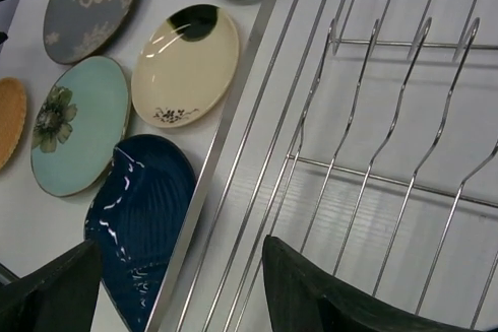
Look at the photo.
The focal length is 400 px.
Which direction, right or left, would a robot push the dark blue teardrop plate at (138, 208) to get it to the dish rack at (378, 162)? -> right
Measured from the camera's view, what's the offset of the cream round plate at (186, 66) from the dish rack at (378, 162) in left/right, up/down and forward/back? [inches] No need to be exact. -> left by 6 inches / up by 5 inches / forward by 6 inches
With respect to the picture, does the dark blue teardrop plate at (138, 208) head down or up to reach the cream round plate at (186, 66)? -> up
